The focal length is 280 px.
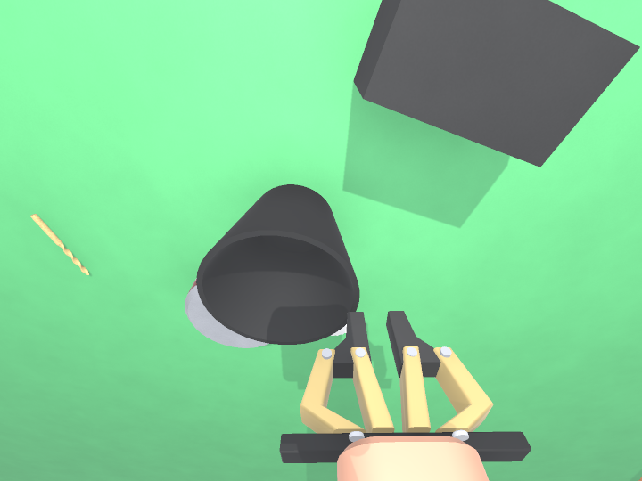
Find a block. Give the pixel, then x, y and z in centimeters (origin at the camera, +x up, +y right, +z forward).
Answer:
[490,69], at (6.3, 6.2, 10.3)

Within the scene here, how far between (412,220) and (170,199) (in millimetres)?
177

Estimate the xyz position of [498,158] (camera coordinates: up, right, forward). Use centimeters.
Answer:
(5.2, 11.4, 18.0)

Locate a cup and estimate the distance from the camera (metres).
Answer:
(281, 271), 0.209 metres

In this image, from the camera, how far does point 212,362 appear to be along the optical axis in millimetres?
326

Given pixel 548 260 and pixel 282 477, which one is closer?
pixel 548 260

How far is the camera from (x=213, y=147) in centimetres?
18.0

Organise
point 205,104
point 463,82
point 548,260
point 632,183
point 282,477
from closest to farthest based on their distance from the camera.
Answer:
point 463,82 < point 205,104 < point 632,183 < point 548,260 < point 282,477

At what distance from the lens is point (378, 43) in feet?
0.366

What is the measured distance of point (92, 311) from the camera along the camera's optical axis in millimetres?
278

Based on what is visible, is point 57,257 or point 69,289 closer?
point 57,257

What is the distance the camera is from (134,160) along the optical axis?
0.186m

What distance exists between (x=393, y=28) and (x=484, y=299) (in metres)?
0.237

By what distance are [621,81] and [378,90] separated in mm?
151

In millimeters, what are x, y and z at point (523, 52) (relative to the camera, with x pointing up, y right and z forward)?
(67, 72, 100)

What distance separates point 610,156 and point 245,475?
2.407 ft

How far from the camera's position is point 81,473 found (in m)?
0.586

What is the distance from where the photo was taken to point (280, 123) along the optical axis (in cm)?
17.0

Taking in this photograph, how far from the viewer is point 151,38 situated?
0.483 feet
